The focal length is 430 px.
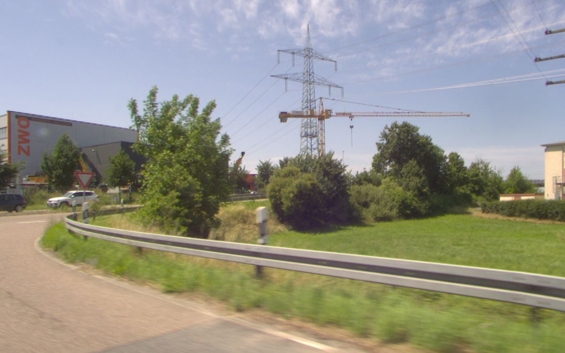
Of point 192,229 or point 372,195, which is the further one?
point 372,195

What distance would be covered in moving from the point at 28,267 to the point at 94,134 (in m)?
77.5

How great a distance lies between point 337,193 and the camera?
1971 inches

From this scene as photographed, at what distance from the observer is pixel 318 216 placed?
1800 inches

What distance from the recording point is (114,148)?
71.2 meters

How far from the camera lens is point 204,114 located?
25.5m

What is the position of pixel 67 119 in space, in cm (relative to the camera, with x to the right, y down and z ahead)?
(-3685, -928, 7769)

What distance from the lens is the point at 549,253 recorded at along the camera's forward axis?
2316 cm

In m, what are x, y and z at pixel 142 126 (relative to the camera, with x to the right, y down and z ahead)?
(-8.36, -2.88, 26.75)

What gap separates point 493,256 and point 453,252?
2632mm

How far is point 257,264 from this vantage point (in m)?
6.70

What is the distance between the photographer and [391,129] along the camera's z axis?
71.8 meters

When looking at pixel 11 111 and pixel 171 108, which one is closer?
pixel 171 108

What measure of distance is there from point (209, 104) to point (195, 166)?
13.5ft

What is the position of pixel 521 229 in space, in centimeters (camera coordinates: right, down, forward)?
(2636, 564, 4599)

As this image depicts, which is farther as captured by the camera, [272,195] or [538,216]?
[538,216]

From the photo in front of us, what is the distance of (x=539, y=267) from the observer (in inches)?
714

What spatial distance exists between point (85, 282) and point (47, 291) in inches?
29.6

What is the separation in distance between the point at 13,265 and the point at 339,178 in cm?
4288

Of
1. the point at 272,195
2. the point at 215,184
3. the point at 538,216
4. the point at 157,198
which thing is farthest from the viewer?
the point at 538,216

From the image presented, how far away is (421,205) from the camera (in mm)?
62504

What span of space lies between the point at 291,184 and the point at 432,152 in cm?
3801

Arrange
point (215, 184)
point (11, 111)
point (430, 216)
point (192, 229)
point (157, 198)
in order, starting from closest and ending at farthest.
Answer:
point (157, 198)
point (192, 229)
point (215, 184)
point (430, 216)
point (11, 111)
